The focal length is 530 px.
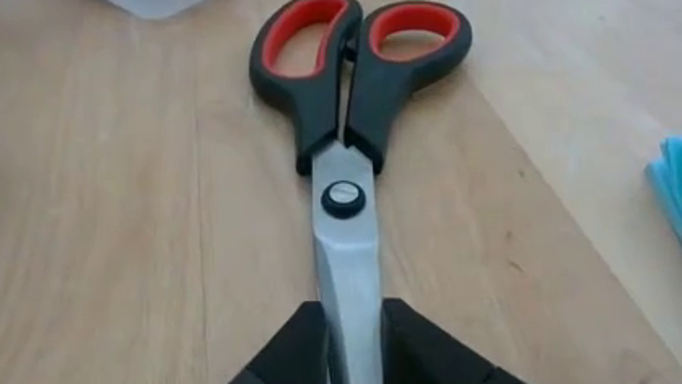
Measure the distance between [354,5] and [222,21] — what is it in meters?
0.04

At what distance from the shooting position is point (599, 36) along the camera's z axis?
0.16m

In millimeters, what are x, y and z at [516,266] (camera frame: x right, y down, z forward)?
(34, 14, 104)

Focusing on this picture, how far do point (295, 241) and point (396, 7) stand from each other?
0.264 ft

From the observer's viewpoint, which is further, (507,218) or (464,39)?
(464,39)

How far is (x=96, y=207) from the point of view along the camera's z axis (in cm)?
10.7

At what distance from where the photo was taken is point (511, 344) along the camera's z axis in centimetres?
9.2

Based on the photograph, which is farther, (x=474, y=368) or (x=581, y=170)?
(x=581, y=170)

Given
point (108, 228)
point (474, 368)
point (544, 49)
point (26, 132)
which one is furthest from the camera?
point (544, 49)

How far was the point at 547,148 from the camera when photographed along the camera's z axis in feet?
0.42

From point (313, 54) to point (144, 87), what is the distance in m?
0.05

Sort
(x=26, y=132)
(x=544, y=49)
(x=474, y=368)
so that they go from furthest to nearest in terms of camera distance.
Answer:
1. (x=544, y=49)
2. (x=26, y=132)
3. (x=474, y=368)

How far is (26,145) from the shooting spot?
119mm

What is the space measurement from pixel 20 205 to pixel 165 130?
1.44 inches

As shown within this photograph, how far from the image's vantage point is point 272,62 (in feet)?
0.46

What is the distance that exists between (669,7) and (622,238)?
0.353ft

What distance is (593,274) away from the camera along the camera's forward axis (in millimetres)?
104

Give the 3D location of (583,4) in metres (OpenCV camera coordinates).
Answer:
(0.075, -0.058, 0.175)

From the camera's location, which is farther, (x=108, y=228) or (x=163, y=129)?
(x=163, y=129)

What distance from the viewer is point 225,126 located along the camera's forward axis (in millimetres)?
127

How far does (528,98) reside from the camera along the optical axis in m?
0.14

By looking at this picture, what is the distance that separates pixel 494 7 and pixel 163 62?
0.10 metres

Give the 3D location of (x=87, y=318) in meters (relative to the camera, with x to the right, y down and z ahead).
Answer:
(-0.045, 0.022, 0.088)
